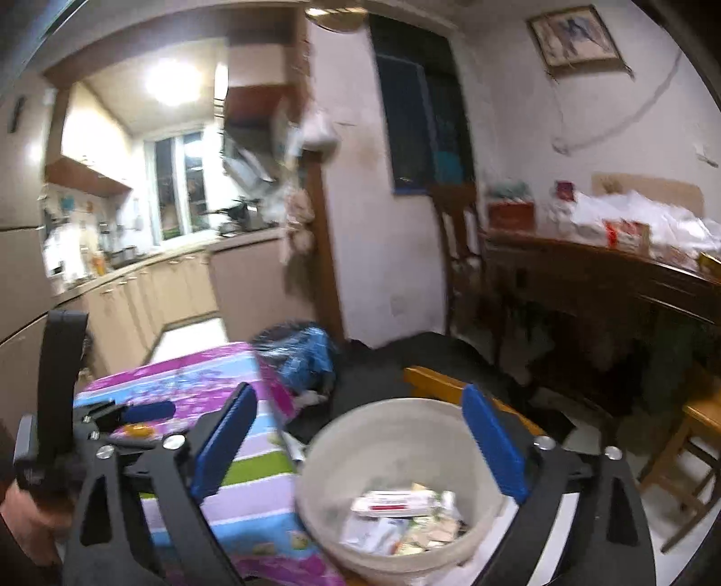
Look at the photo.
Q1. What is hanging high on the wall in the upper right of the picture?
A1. A framed picture

Q2. For the blue plastic bag at (297, 356) and the collected trash at (396, 518), whose distance to the camera is larger?
A2. the blue plastic bag

Q3. Check which of the surface at (536, 113) and the surface at (155, 136) is farther from the camera.
A3. the surface at (155, 136)

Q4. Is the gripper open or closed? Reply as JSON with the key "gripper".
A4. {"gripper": "open"}

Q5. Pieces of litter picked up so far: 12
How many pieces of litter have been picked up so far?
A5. 12 pieces

Q6. how far is the surface at (338, 185) from the surface at (155, 136) in real life
Give it in feet.
A6. 9.7 feet

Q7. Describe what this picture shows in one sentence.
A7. A gripper with blue-padded fingers is held above a round bin with some litter in it, next to a striped cloth, with a kitchen on the left and a dark wooden table on the right.

Q8. Judging from the image, how far is the collected trash at (396, 518) from the blue plastic bag at (297, 356) in feet?
A8. 2.6 feet

